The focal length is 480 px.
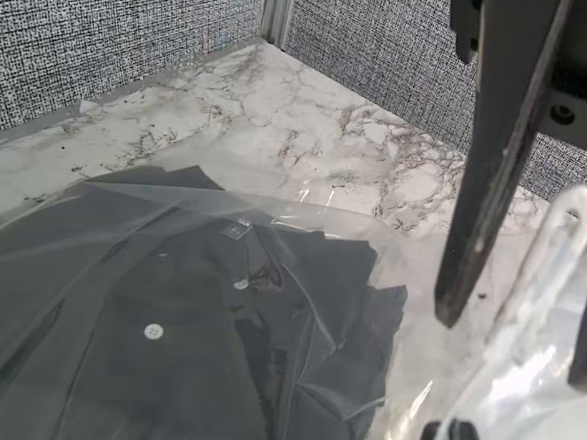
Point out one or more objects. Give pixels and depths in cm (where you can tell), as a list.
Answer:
- black folded shirt (154, 331): 39.2 cm
- white slider (569, 218)

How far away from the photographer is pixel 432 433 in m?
0.09

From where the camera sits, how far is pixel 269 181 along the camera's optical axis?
60.4 centimetres

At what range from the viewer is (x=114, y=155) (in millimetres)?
585

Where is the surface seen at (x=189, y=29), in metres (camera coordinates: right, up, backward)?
(-0.138, 0.256, -0.736)

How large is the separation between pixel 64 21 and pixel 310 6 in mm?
389

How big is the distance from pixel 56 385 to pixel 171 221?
14.1 cm

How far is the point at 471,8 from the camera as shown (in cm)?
11.4

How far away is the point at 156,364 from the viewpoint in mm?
376

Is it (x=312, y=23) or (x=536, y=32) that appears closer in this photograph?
(x=536, y=32)

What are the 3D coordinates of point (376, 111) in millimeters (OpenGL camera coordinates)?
(137, 166, -772)

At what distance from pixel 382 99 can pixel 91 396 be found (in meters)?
0.65

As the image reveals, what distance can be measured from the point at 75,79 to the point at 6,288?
1.059 ft

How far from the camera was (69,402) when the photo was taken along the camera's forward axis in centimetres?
35.4

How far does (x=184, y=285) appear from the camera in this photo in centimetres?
41.9

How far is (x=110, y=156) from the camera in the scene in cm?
58.3

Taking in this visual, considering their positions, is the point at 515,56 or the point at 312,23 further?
the point at 312,23

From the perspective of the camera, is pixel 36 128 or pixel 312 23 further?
pixel 312 23
